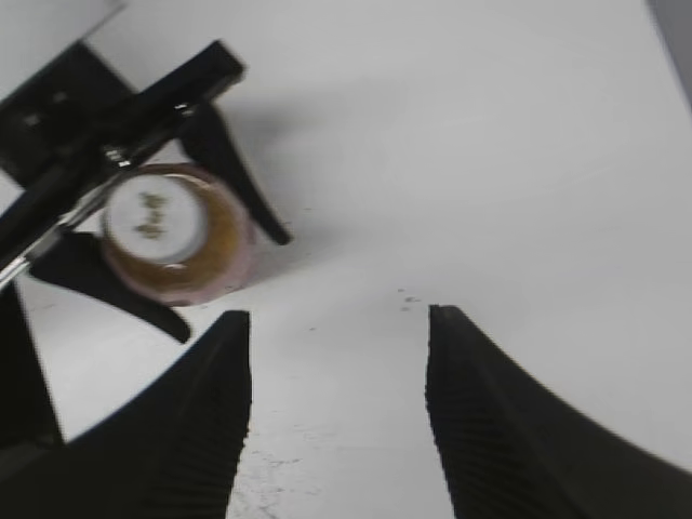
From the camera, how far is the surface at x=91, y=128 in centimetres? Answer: 21.1 cm.
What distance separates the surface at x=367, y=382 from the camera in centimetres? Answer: The depth is 39.5 cm.
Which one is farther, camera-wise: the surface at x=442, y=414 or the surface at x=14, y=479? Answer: Farther: the surface at x=442, y=414
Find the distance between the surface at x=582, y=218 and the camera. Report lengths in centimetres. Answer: Roughly 43.1 cm.
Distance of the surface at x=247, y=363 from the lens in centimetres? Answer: 11.1 cm from the camera.
